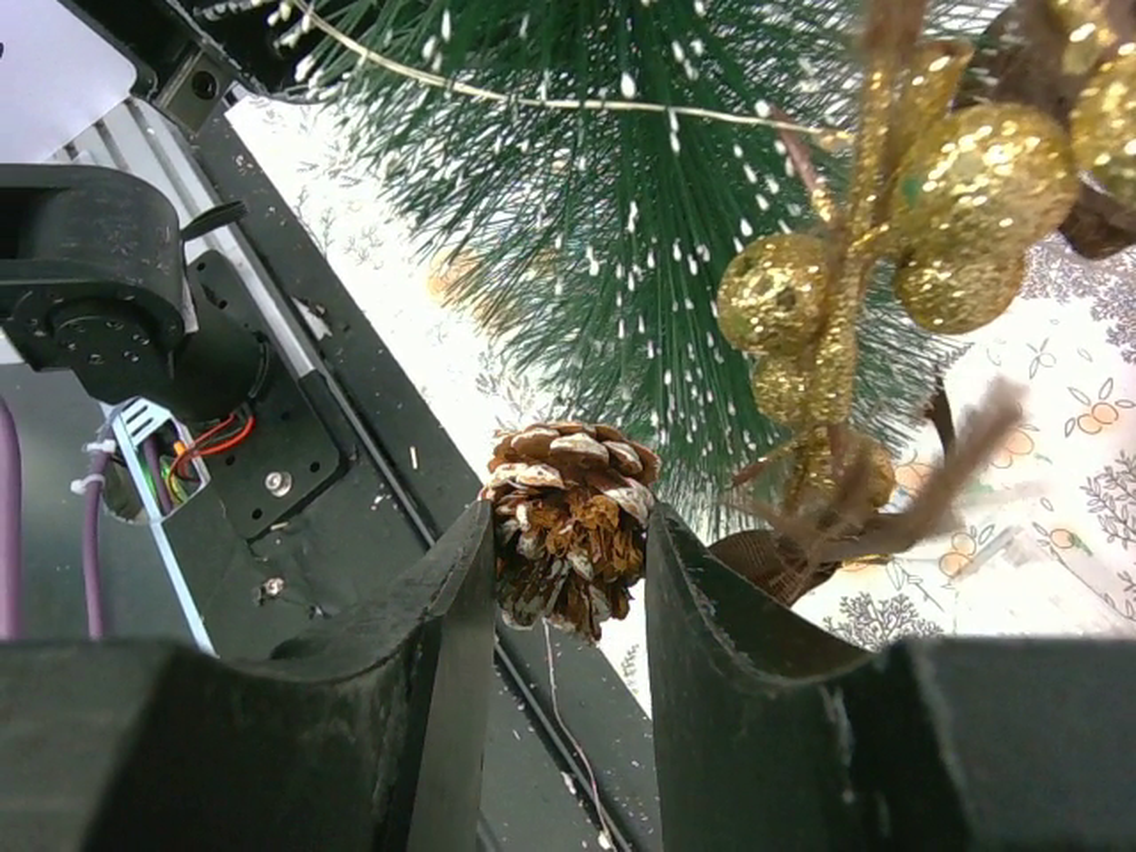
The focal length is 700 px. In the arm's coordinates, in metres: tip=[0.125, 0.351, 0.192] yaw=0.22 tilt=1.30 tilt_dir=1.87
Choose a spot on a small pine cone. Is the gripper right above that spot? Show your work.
Small pine cone: at (570, 492)
Going straight down, the gripper lands at: (566, 524)
Gap right in the image ~ 0.005 m
Gap up in the image ~ 0.003 m
Image right, in the arm's axes = (cos(yaw), sin(yaw)) = (cos(0.22), sin(0.22)) = (0.976, 0.218)
Image up, in the arm's axes = (-sin(yaw), cos(yaw)) = (-0.218, 0.976)
Move = gap right * image right + gap up * image up = 0.005 * (0.976, 0.218) + 0.003 * (-0.218, 0.976) = (0.004, 0.004) m
New position = tip + move = (0.125, 0.351) + (0.004, 0.004) = (0.129, 0.355) m
Length of the move = sqrt(0.004**2 + 0.004**2) = 0.006 m
Lined up (within 0.02 m)? 0.006 < 0.02, so yes
